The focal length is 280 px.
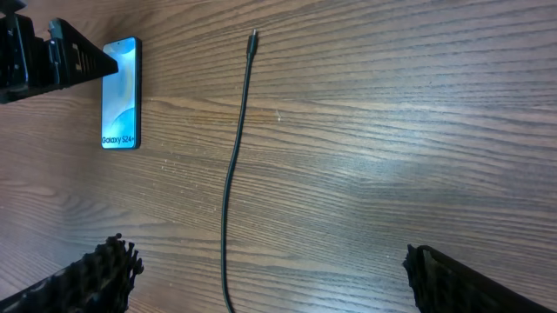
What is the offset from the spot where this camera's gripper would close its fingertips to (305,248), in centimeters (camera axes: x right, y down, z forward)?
(3.1, 6.2, 19.8)

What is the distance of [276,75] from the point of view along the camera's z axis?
1.015 ft

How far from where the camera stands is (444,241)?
242mm

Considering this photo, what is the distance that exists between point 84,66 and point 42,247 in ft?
1.218

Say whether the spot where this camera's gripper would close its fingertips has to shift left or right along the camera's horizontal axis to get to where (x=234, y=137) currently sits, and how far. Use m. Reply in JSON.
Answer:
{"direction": "left", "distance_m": 0.048}

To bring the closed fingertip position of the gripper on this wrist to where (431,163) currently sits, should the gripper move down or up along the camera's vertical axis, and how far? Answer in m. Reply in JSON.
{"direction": "up", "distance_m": 0.028}

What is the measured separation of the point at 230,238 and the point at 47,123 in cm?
41.4

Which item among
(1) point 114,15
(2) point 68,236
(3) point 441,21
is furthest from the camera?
(2) point 68,236

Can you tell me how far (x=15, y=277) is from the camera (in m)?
0.526

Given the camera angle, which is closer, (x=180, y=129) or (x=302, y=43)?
(x=302, y=43)

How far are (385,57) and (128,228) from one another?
0.396 metres

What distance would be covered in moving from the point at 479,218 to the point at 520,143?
6.8 centimetres

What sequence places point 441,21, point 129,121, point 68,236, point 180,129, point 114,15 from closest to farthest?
point 441,21, point 180,129, point 129,121, point 114,15, point 68,236

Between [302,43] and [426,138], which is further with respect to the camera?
[302,43]

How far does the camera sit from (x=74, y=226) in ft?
1.494

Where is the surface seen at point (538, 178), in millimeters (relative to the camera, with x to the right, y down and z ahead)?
(204, 18, 217)

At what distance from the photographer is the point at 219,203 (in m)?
0.338

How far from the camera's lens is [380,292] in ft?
0.860

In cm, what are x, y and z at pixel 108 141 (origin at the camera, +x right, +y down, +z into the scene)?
(-24.3, -2.0, 40.7)

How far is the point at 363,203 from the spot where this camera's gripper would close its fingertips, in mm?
195

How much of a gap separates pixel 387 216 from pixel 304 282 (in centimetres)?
11.1

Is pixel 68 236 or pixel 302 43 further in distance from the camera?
pixel 68 236

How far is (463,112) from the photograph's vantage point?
0.779 ft

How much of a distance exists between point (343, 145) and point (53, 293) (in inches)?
9.81

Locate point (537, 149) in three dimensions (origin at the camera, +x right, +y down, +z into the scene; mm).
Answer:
(203, -5, 217)

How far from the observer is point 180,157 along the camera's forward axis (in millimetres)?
364

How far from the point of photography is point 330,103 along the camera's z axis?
0.284 m
